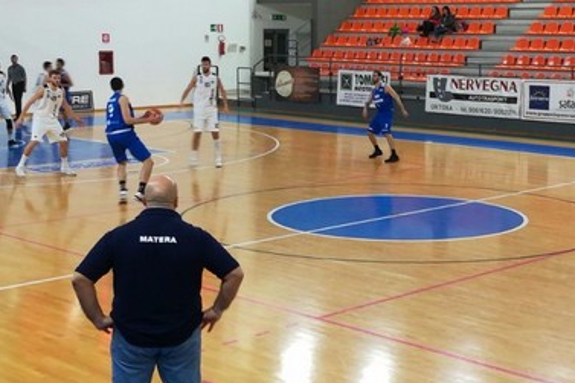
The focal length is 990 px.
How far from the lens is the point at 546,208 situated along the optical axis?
43.5 ft

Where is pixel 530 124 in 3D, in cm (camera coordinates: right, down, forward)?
(554, -152, 2229)

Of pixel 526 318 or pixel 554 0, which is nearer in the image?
pixel 526 318

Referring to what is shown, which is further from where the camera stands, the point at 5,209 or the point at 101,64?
the point at 101,64

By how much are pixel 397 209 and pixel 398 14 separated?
16878 mm

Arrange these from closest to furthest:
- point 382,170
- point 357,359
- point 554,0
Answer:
1. point 357,359
2. point 382,170
3. point 554,0

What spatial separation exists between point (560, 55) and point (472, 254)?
1459cm

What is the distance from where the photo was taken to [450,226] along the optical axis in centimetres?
1205

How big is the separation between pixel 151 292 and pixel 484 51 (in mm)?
22256

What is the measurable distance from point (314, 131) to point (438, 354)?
1611 cm

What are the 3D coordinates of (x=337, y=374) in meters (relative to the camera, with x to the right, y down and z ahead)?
(0.36, 1.27, 7.00)

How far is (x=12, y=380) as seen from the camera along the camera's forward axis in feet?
22.9

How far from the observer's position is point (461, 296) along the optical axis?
29.3 feet

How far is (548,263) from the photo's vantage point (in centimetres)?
1017

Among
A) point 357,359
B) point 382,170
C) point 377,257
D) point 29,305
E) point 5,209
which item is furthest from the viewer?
point 382,170

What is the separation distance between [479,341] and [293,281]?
93.5 inches

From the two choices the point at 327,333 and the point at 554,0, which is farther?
the point at 554,0

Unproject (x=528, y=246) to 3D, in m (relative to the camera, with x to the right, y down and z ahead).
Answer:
(2.68, 0.62, 10.94)

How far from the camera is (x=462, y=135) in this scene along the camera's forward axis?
2271cm

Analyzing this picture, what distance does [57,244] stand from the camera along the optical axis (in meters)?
11.2

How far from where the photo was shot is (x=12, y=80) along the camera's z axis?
23498 millimetres

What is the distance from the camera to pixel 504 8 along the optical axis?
2710 centimetres

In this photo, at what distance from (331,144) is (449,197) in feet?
22.4
